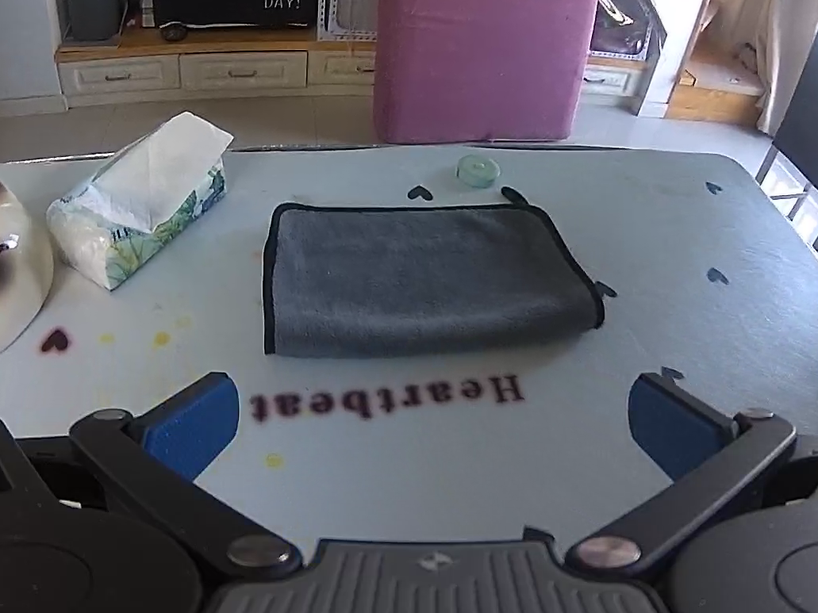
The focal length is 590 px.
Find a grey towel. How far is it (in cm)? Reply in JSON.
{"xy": [375, 279], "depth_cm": 53.8}
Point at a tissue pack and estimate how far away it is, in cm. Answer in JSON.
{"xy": [115, 222], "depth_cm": 46.2}
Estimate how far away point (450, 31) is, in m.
1.86
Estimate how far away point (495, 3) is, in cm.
184.2
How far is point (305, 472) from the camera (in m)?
0.40
